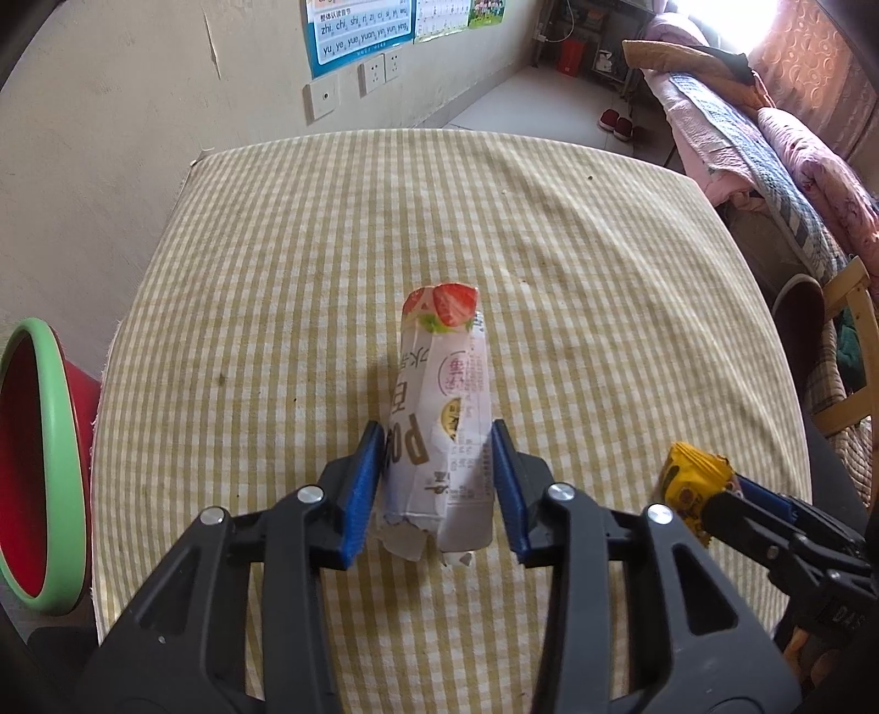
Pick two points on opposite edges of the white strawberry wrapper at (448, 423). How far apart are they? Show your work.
True size ≈ 3.3 cm
Endpoints: (388, 422), (490, 425)
Apparent size = √((490 - 388)² + (425 - 422)²) = 102 px
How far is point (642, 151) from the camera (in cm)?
98.5
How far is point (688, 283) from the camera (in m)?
0.206
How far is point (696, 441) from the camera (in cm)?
15.1
